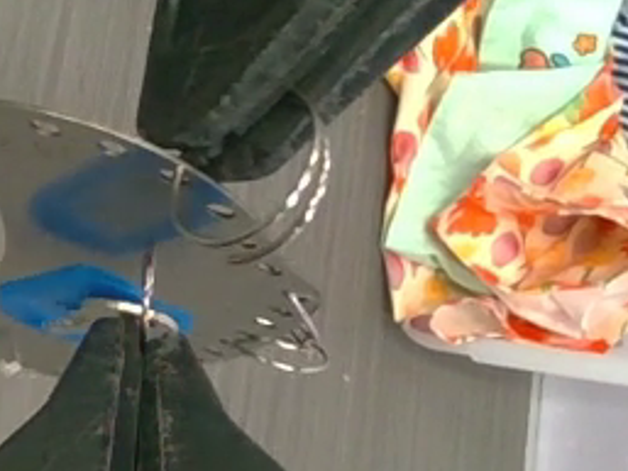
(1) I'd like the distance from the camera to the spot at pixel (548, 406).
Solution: Around 881 millimeters.
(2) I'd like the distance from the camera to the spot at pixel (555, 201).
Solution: Around 714 millimeters.
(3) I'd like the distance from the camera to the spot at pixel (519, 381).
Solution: Around 861 millimeters.
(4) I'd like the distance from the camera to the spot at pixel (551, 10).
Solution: Around 780 millimeters.
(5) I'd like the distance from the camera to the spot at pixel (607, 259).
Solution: Around 734 millimeters.
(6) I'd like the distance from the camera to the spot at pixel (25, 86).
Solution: Around 564 millimeters.
